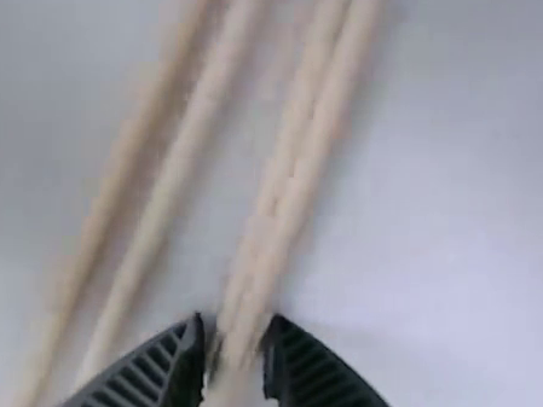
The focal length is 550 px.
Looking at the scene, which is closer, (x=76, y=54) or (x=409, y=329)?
(x=76, y=54)

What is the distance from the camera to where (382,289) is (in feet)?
0.42

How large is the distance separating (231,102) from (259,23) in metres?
0.01

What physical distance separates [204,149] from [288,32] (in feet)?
0.09

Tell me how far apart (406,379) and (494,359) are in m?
0.02

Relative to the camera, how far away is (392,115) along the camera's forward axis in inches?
4.42

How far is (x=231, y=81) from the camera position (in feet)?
0.35

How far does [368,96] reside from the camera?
0.11 m

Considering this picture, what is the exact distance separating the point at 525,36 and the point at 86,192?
9.0cm

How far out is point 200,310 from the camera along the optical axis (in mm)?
126

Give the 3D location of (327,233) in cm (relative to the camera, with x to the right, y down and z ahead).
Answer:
(1.2, 0.7, 12.1)

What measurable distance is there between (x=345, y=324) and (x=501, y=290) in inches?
1.45

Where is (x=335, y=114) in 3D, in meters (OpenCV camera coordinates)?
(0.012, -0.018, 0.110)

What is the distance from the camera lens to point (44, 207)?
0.364 feet

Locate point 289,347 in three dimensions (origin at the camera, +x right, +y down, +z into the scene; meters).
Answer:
(0.004, 0.030, 0.115)

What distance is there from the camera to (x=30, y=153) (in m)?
0.11

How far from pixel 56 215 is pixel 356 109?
65 millimetres

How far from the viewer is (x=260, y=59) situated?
0.11 metres

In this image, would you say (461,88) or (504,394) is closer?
(461,88)

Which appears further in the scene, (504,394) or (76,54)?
(504,394)

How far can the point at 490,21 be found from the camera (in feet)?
0.35
